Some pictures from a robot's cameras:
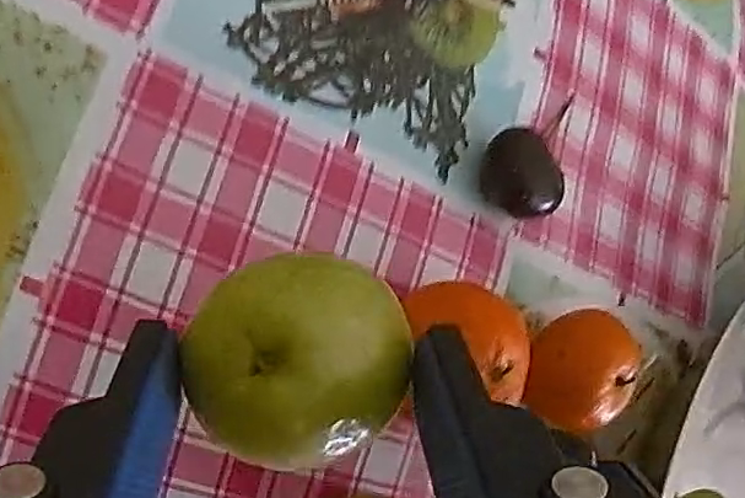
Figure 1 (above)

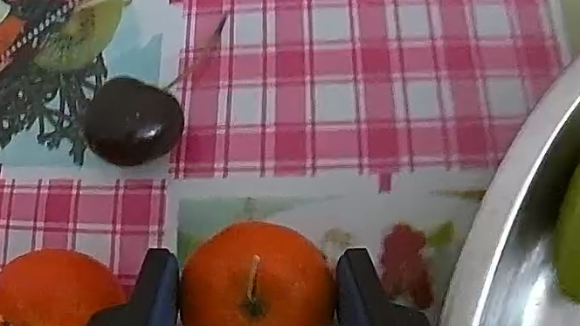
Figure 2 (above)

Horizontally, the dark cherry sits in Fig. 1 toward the right.
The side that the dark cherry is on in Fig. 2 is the left.
